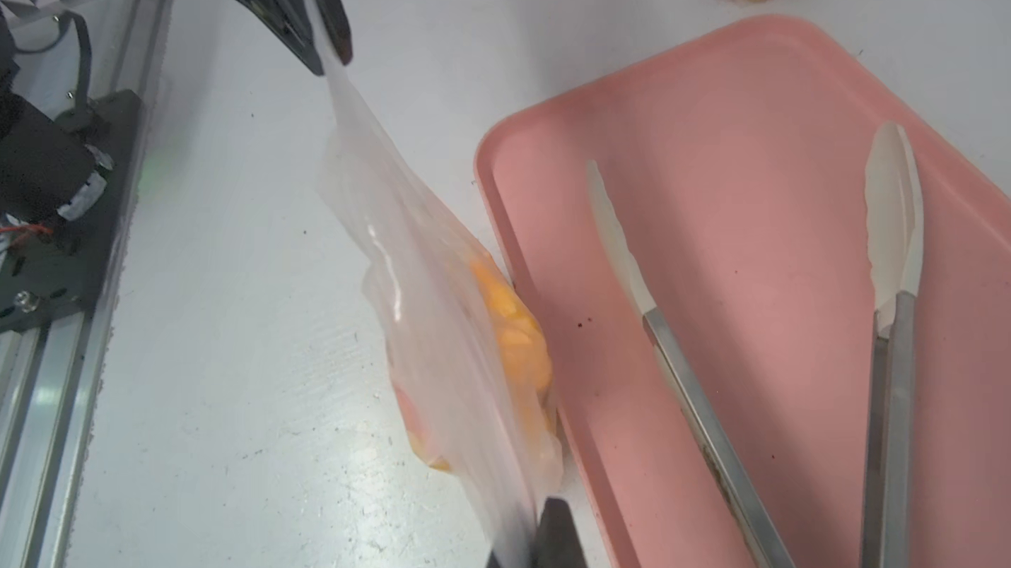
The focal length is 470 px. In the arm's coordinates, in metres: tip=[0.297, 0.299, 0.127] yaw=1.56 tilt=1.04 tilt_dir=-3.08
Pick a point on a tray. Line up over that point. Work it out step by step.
Tray: at (1005, 408)
Where the gripper would land: (545, 561)
Error right in the picture ≈ 0.182 m
Error up in the picture ≈ 0.048 m
Picture right, in the arm's axes = (cos(yaw), sin(yaw)) = (cos(1.56), sin(1.56)) = (0.011, 1.000)
Picture up, in the arm's axes = (-sin(yaw), cos(yaw)) = (-1.000, 0.011)
Move = error right · picture right + error up · picture up = 0.182 · (0.011, 1.000) + 0.048 · (-1.000, 0.011) = (-0.046, 0.183) m
Goal = tip + move = (0.297, 0.299) + (-0.046, 0.183) = (0.251, 0.482) m
Distance to move = √((-0.046)² + 0.183²) = 0.189 m
Lined up before the move (within 0.02 m)? 0.189 ≥ 0.02, so no
